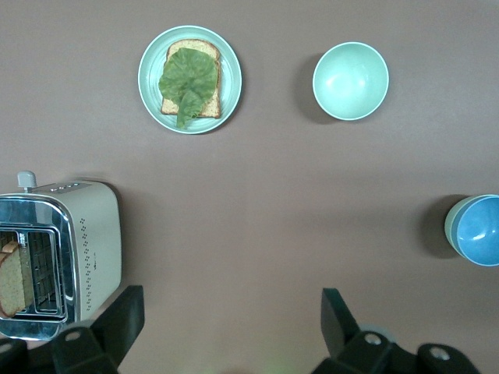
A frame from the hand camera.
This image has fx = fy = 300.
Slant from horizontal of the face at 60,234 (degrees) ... 5 degrees
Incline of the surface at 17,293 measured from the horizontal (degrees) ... 85 degrees
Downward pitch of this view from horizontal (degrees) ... 81 degrees
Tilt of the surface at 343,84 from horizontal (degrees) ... 0 degrees
